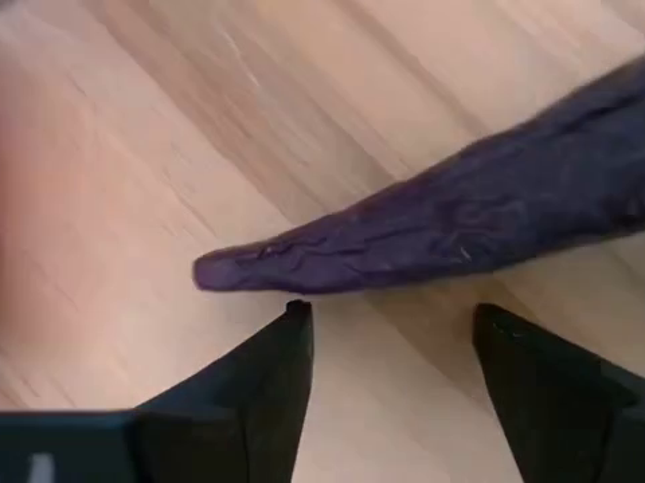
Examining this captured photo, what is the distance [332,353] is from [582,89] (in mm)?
84

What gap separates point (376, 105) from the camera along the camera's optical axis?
0.105 meters

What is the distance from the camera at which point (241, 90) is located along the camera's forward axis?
0.373 ft

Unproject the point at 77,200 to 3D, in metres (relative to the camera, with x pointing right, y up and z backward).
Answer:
(-0.070, 0.012, -0.131)

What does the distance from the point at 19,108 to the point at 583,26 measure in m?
0.150

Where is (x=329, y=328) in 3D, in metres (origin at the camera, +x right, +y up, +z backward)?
(0.002, -0.023, -0.113)

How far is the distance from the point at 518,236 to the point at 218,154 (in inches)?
3.04

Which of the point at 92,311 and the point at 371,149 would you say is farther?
the point at 92,311

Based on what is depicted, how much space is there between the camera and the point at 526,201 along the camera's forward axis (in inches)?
3.18

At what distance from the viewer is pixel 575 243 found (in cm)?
8.2

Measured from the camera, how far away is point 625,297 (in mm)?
93

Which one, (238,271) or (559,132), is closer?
(559,132)

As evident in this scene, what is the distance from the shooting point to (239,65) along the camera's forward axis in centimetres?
11.3

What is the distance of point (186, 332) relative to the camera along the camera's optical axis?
0.410ft

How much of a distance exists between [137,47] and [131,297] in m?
0.068

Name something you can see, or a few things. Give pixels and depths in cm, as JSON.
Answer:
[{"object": "dark aubergine", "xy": [499, 201], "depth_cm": 8.3}]

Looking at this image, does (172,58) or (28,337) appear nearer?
(172,58)

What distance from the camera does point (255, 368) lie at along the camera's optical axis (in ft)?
0.234
